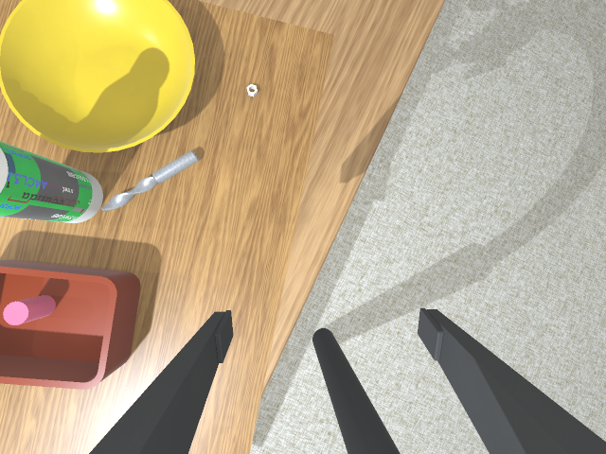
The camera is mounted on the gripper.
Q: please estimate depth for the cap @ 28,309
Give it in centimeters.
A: About 22.7 centimeters
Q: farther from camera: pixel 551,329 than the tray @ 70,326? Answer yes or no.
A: Yes
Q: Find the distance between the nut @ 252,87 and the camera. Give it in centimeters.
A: About 28.0 centimeters
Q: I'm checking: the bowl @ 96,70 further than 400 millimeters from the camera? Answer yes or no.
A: No
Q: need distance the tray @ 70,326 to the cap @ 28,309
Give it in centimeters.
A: About 3.8 centimeters
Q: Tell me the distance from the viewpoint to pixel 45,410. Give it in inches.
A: About 9.9 inches
